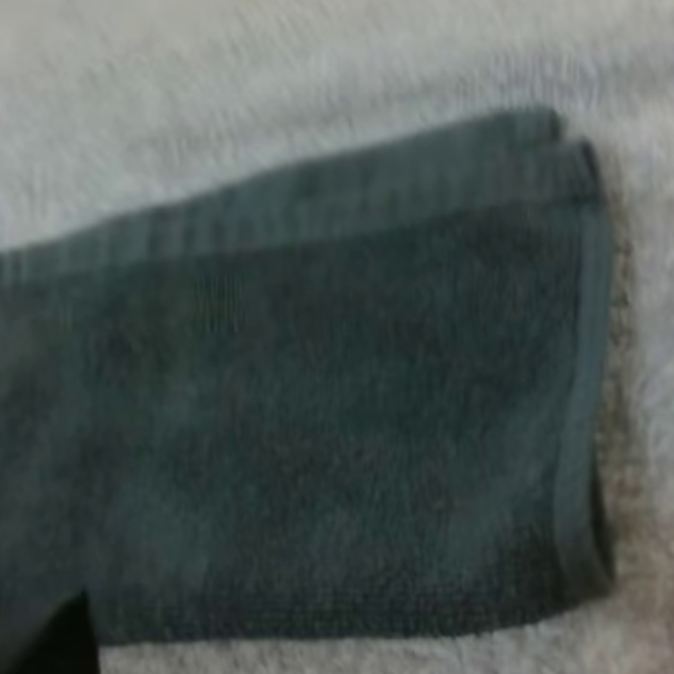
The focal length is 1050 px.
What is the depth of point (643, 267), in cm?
28.0
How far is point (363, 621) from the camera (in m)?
0.282
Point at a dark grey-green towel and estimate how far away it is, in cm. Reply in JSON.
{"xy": [282, 405], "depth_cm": 30.2}
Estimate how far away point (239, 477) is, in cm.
30.3
